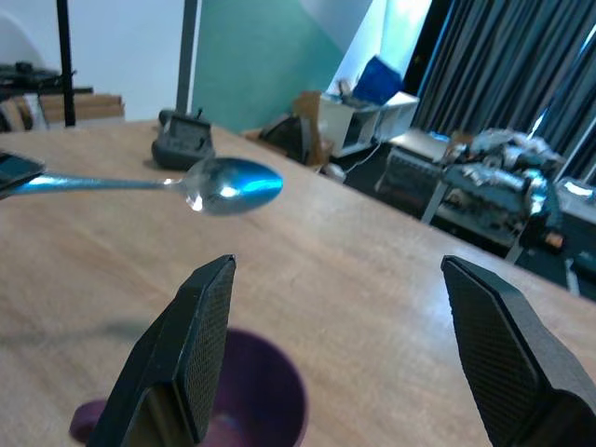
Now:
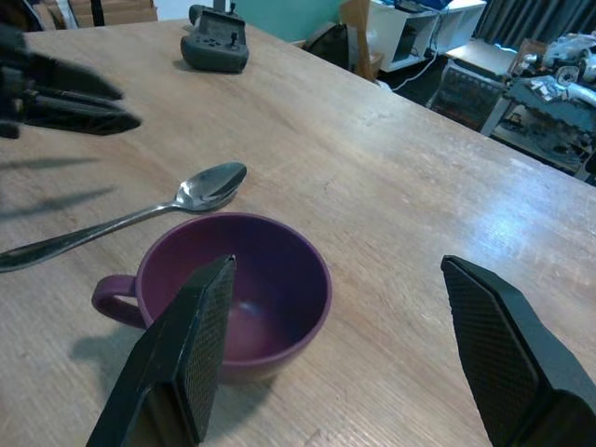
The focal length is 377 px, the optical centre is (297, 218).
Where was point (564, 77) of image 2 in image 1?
[490, 165]
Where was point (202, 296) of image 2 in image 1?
on the gripper
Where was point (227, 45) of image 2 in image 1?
[196, 147]
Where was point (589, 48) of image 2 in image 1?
[506, 143]
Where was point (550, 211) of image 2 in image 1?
hidden
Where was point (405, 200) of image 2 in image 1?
[365, 294]
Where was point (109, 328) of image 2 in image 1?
out of view
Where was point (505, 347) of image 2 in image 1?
on the gripper
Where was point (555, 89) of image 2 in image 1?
[484, 175]
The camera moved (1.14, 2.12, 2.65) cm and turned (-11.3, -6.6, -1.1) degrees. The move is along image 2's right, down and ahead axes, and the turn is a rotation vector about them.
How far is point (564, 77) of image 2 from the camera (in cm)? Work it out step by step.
Match in image 1: (490, 165)
Lens distortion: small
Without the rotation = (490, 165) rotated by (11.3, 6.6, 1.1) degrees = (562, 84)
Parallax in y = 84 − 77 = 7 px, too small to triangulate
Depth ≈ 157.4 cm
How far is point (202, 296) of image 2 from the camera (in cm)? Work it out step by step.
Match in image 1: it moves with the camera, so can't triangulate
Depth ≈ 8.3 cm
